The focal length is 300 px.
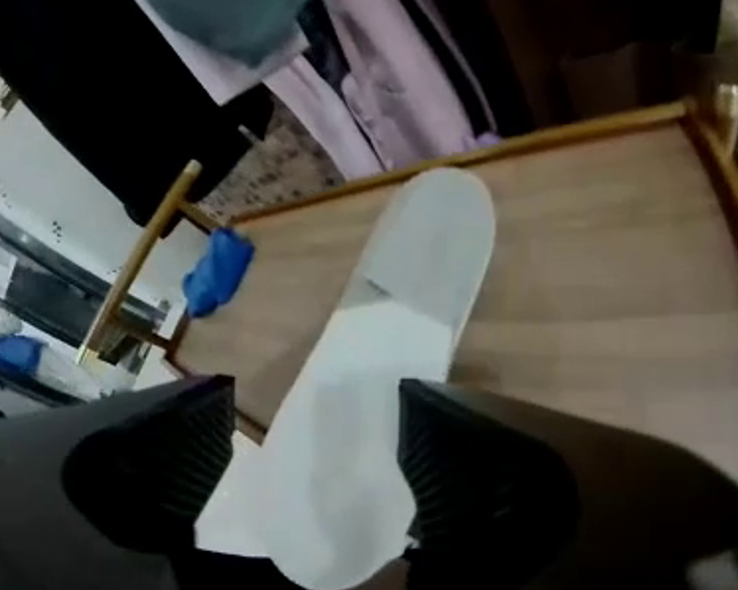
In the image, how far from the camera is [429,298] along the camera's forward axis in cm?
20.2

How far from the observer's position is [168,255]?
1.444 m

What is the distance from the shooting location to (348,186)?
1.084 feet

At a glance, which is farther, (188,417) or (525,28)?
(525,28)

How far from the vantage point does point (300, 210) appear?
385 mm

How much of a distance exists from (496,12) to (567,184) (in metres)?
0.184

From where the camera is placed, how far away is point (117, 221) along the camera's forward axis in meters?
1.204

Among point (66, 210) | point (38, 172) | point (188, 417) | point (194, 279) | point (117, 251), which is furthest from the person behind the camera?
point (117, 251)

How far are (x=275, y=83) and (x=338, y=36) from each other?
0.140 metres

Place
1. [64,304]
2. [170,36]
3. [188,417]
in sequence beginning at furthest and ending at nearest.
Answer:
[64,304] → [170,36] → [188,417]

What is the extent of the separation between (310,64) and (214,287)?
0.356 m

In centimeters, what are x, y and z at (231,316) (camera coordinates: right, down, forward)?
(-18.1, 3.4, 37.5)

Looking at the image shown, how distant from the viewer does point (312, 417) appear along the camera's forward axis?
20.4 centimetres

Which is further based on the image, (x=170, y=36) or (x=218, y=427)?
(x=170, y=36)

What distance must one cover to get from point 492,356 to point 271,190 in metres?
1.152

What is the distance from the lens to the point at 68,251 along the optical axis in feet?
4.536

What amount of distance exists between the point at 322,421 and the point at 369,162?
405 millimetres

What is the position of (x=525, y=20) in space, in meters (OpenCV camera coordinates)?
(0.157, -0.237, 0.193)

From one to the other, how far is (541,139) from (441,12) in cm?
22.1

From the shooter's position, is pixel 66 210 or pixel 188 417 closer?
pixel 188 417

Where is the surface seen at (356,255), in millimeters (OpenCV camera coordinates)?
(-12, -38, 291)

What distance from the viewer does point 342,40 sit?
10.99 inches

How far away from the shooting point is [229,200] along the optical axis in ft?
4.099
